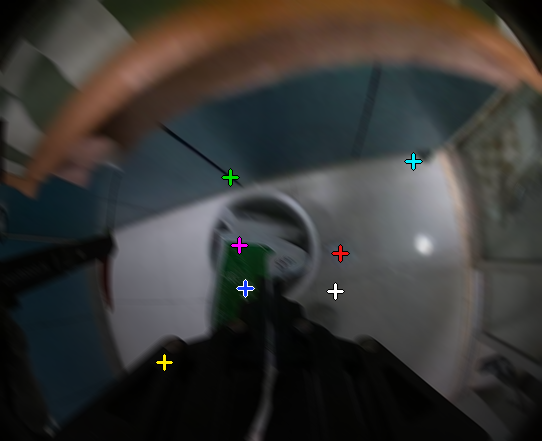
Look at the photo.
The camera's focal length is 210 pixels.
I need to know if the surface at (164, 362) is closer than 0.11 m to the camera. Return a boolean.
true
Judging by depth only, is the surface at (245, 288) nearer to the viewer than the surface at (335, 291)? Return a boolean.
true
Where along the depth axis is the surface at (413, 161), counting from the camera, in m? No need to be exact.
0.58 m
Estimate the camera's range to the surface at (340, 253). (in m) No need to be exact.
0.61 m
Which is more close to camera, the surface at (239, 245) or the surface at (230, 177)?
the surface at (239, 245)
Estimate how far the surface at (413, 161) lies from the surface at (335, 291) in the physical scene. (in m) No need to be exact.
0.52 m
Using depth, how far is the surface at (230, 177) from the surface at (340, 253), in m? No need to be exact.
0.39 m
